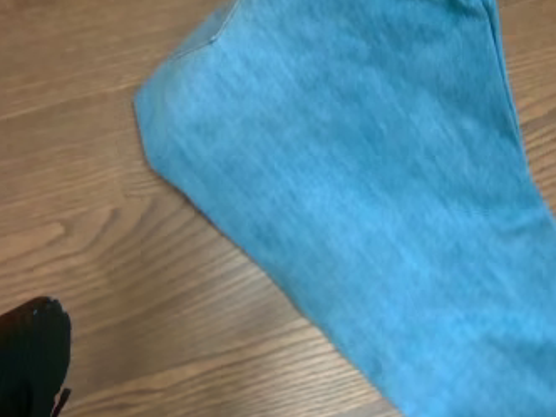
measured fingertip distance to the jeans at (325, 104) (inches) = 12.5
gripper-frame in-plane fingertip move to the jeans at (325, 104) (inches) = left 0.1, down 3.4
